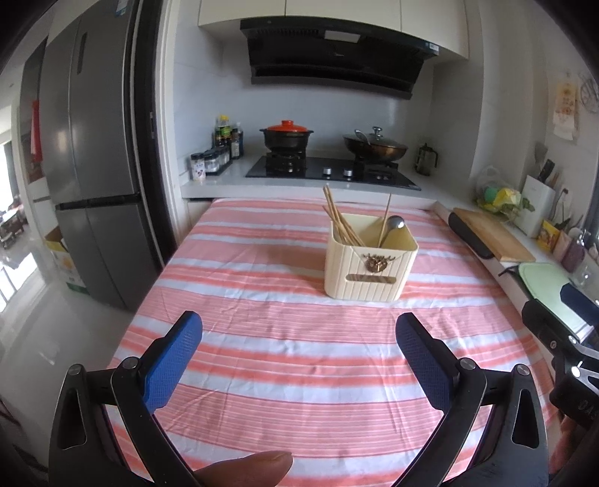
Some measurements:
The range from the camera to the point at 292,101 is 1102 millimeters.
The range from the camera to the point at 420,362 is 79 millimeters.
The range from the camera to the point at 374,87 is 965 millimeters.
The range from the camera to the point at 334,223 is 445 millimeters.
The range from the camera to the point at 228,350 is 327 millimeters.
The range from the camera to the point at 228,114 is 1130 millimeters.
